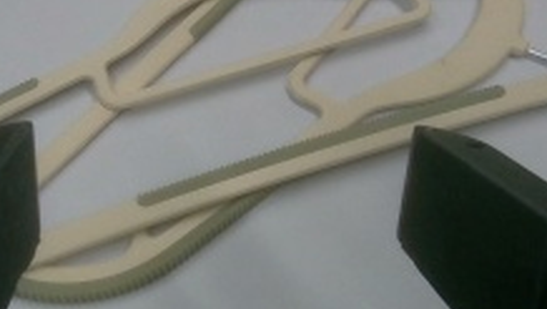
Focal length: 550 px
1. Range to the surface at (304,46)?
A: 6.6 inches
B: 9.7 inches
B
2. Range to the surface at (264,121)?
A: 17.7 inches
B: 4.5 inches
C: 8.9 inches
C
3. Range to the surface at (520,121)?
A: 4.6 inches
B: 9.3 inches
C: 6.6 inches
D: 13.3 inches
B
